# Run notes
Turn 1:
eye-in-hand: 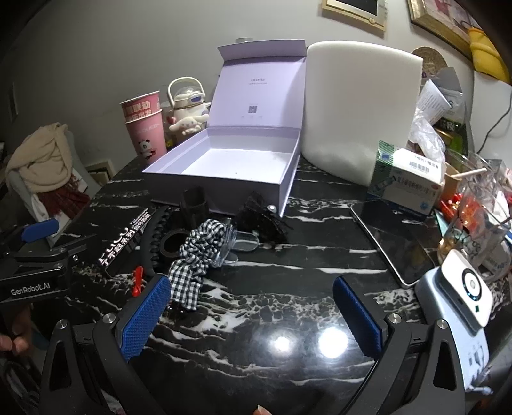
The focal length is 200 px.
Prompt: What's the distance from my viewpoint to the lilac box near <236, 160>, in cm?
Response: 39.9

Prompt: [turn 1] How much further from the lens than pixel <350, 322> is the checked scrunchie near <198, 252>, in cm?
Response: 9.4

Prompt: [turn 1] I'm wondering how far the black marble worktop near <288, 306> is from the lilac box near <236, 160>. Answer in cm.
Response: 31.4

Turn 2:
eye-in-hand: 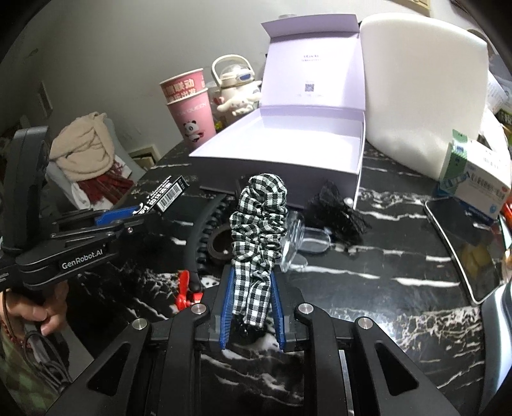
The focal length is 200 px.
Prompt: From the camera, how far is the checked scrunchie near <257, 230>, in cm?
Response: 11.5

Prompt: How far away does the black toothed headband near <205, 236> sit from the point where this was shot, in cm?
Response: 20.3

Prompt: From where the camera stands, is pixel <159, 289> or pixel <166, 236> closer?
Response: pixel <159, 289>

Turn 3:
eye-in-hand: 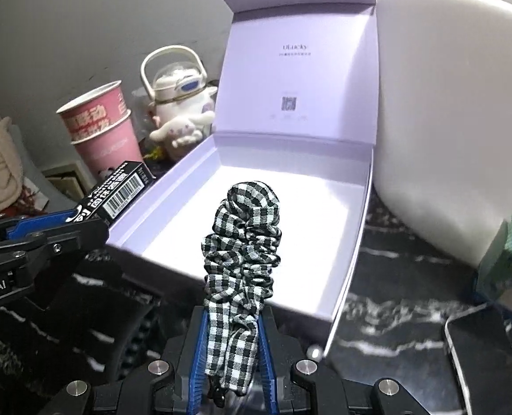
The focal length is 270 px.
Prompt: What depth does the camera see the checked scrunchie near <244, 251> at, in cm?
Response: 11.7

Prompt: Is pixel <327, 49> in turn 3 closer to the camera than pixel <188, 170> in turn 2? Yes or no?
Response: yes

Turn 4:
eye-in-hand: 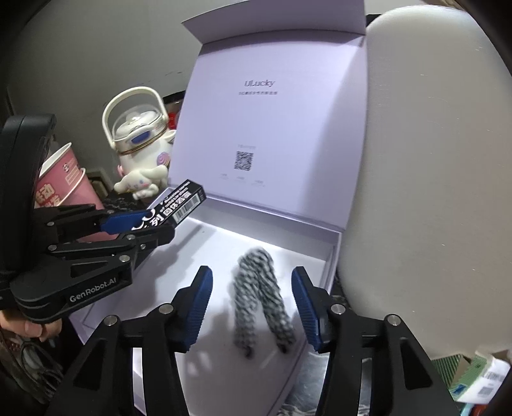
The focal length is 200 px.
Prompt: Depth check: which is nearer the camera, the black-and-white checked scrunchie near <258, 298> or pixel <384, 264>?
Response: pixel <384, 264>

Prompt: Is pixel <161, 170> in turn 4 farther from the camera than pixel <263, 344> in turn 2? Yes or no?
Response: yes

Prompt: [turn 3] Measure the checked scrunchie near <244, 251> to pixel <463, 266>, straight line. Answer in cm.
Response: 24.6

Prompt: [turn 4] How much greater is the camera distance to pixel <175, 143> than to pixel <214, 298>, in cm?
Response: 3.7

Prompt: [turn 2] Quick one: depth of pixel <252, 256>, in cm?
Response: 11.1

